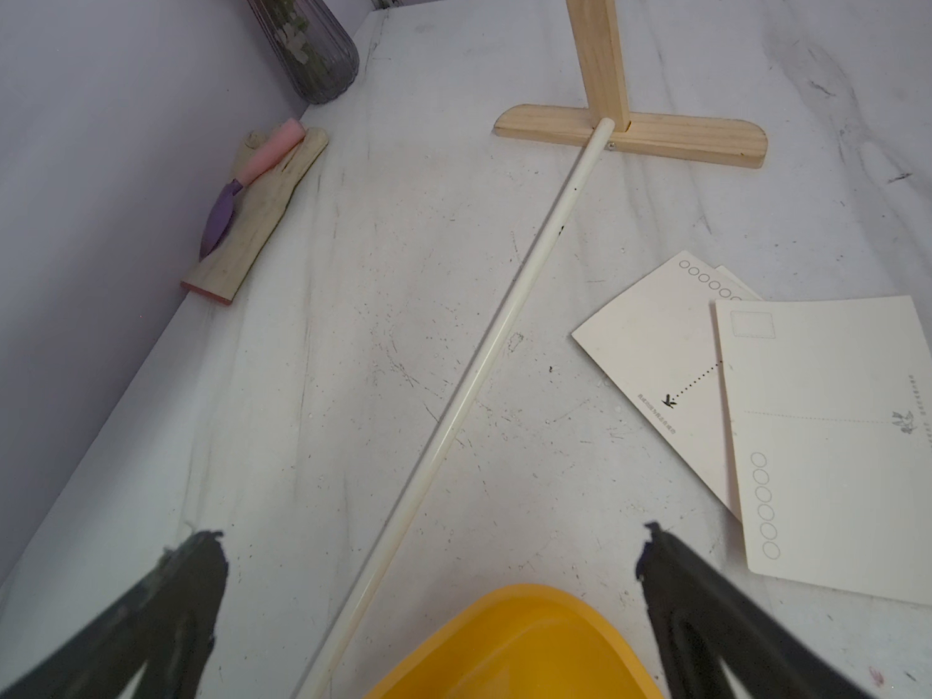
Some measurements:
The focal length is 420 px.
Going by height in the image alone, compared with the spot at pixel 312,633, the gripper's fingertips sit higher.
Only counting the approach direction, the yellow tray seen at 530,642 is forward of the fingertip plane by 0.070 m.
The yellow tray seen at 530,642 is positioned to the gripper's right.
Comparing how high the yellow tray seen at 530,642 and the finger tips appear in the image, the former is lower.
